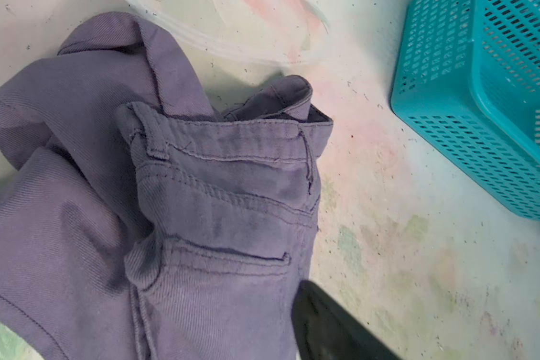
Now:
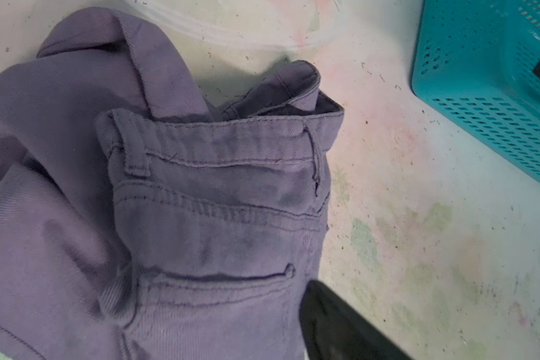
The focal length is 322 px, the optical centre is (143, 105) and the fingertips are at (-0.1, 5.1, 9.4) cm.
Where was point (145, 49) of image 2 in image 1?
[160, 52]
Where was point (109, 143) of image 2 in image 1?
[130, 129]
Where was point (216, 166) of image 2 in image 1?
[222, 160]
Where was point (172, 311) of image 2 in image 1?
[190, 274]
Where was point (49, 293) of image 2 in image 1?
[63, 273]
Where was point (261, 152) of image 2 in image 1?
[262, 150]
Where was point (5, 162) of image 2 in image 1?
[23, 150]
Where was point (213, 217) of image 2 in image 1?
[223, 200]
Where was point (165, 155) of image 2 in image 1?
[178, 145]
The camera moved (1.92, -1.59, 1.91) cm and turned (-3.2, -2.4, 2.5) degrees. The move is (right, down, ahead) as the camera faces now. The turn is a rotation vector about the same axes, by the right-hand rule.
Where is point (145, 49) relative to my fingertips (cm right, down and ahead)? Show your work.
Match in image 1: (160, 52)
Lens distortion: small
With the camera's turn undone = (160, 52) rotated by (3.2, 2.4, -2.5) degrees = (171, 32)
Shift in x = 171 - 145 = 26 px
Pixels from centre = 171 - 143 = 28 px
Depth = (focal length · move right - pixels from centre · move ahead) / shift = (322 · 1.92 - 28 · 1.91) / 26 = (618.24 - 53.48) / 26 = 564.76 / 26 = 21.7 cm
Right of the camera ≈ 0.2 cm
Down from the camera ≈ -3.5 cm
From the fingertips = (right, down, depth) - fingertips = (0.2, -3.5, 21.7) - (-0.1, 5.1, 9.4) = (0.3, -8.6, 12.3) cm
If I closed now, would that point be between the fingertips? no
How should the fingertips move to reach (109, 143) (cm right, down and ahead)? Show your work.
Match in image 1: (130, 129)
Lens distortion: small
With the camera's turn undone = (130, 129) rotated by (3.2, 2.4, -2.5) degrees = (144, 111)
Shift in x = 144 - 109 = 35 px
Pixels from centre = 144 - 143 = 1 px
Depth = (focal length · move right - pixels from centre · move ahead) / shift = (322 · 1.92 - 1 · 1.91) / 35 = (618.24 - 1.91) / 35 = 616.33 / 35 = 17.6 cm
Right of the camera ≈ -1.9 cm
Down from the camera ≈ 1.9 cm
From the fingertips = (right, down, depth) - fingertips = (-1.9, 1.9, 17.6) - (-0.1, 5.1, 9.4) = (-1.8, -3.2, 8.2) cm
If I closed now, would that point be between the fingertips? no
